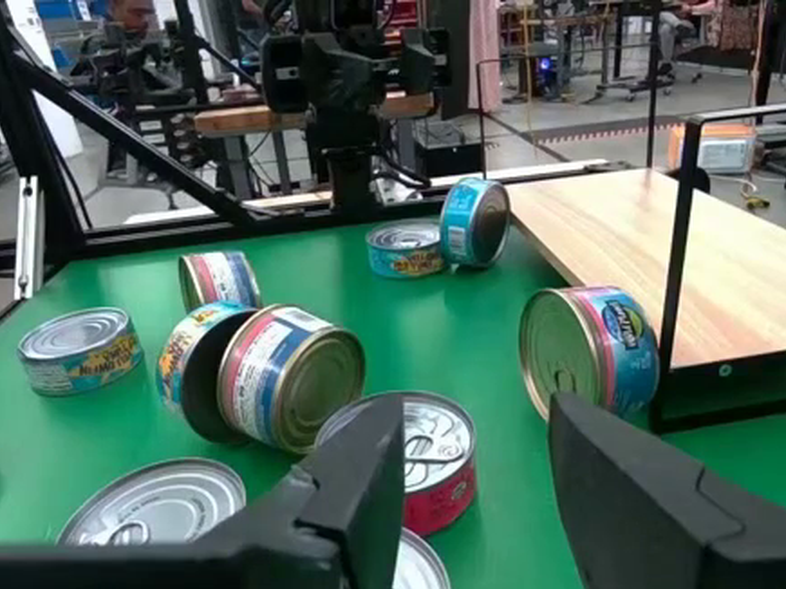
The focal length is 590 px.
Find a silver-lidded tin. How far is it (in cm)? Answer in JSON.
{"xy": [165, 504], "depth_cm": 28.7}
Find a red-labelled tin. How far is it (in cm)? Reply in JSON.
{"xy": [438, 423], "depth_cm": 32.5}
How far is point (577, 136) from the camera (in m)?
3.588
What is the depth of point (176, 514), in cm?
28.2
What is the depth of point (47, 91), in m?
0.647
